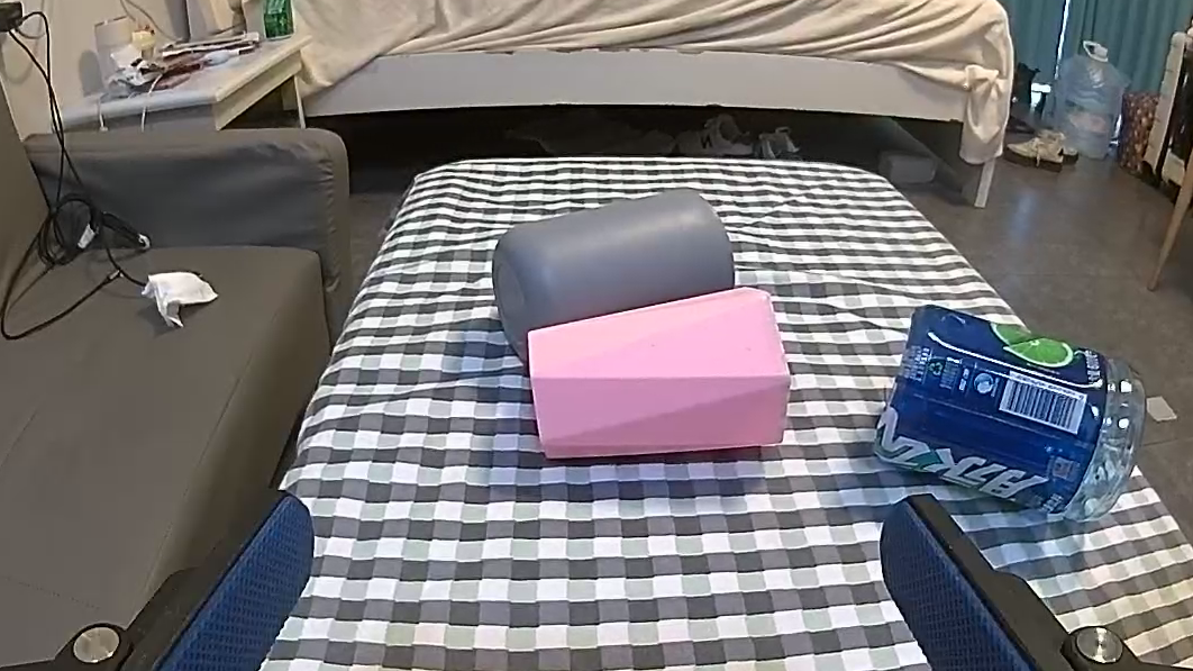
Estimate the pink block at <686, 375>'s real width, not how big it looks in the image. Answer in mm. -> 57 mm
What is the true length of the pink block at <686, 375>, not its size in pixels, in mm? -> 96 mm
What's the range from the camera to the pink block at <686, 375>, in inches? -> 10.0 in
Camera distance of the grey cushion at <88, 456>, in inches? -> 20.4 in
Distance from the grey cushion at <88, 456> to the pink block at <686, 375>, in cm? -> 59.6 cm
